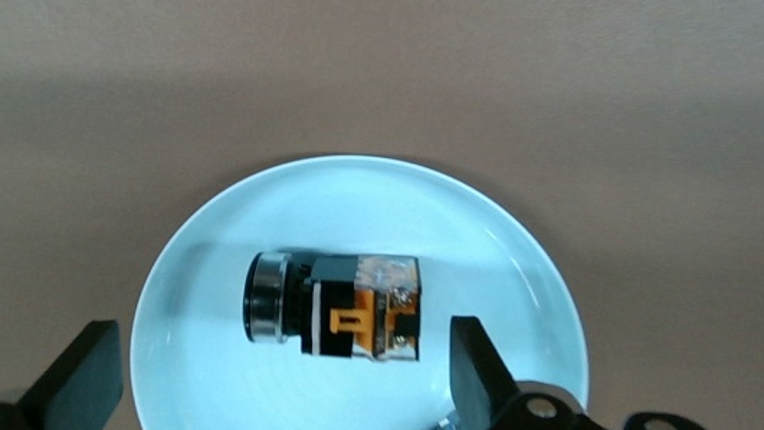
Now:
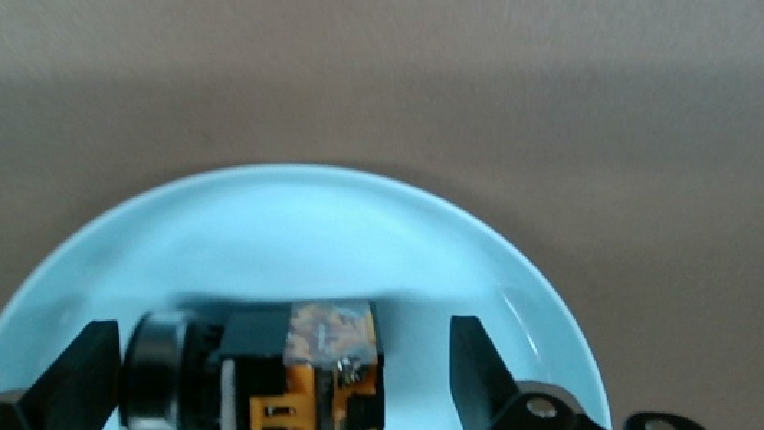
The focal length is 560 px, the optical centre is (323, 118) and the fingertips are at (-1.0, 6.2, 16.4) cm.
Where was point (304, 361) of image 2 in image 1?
[368, 287]
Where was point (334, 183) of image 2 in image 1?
[394, 171]
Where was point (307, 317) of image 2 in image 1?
[369, 263]
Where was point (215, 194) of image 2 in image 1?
[308, 174]
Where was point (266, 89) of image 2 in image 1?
[348, 101]
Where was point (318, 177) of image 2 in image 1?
[383, 166]
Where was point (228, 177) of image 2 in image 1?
[317, 163]
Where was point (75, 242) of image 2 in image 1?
[215, 202]
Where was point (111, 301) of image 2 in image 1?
[234, 245]
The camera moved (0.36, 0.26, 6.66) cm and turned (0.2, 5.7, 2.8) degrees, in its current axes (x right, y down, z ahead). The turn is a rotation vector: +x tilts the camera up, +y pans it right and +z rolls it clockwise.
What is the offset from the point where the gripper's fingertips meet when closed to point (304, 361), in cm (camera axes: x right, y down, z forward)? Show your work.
Match in image 1: (368, 287)
Lens distortion: small
With the camera's turn undone = (368, 287) rotated by (-0.2, -5.7, -2.8) degrees = (320, 287)
Parallax in y = 287 - 361 = -74 px
Pixels from centre = 287 - 118 = 169 px
Depth = (focal length * move down - pixels from centre * move ahead) / parallax = (560 * 0.26 - 169 * 6.66) / (-74) = (145.6 - 1125.54) / (-74) = -979.94 / (-74) = 13.2 cm
Right of the camera = (x - centre x) * depth / focal length = (304 - 323) * 13.2 / 560 = -0.4 cm
Down from the camera = (y - centre y) * depth / focal length = (361 - 118) * 13.2 / 560 = 5.7 cm
Offset = (right, down, depth) - fingertips = (-0.4, 5.7, 13.2) - (-1.0, 6.2, 16.4) = (0.6, -0.5, -3.2) cm
Would the fingertips close on that exact spot? maybe
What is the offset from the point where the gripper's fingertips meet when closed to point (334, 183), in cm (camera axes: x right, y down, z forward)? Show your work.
Match in image 1: (394, 171)
Lens distortion: small
With the camera's turn undone = (394, 171) rotated by (-0.2, -5.7, -2.8) degrees = (340, 170)
Parallax in y = 170 - 183 = -13 px
Pixels from centre = 170 - 118 = 52 px
Depth = (focal length * move down - pixels from centre * move ahead) / parallax = (560 * 0.26 - 52 * 6.66) / (-13) = (145.6 - 346.32) / (-13) = -200.72 / (-13) = 15.4 cm
Right of the camera = (x - centre x) * depth / focal length = (334 - 323) * 15.4 / 560 = 0.3 cm
Down from the camera = (y - centre y) * depth / focal length = (183 - 118) * 15.4 / 560 = 1.8 cm
Offset = (right, down, depth) - fingertips = (0.3, 1.8, 15.4) - (-1.0, 6.2, 16.4) = (1.3, -4.4, -1.0) cm
Would the fingertips close on that exact spot? no
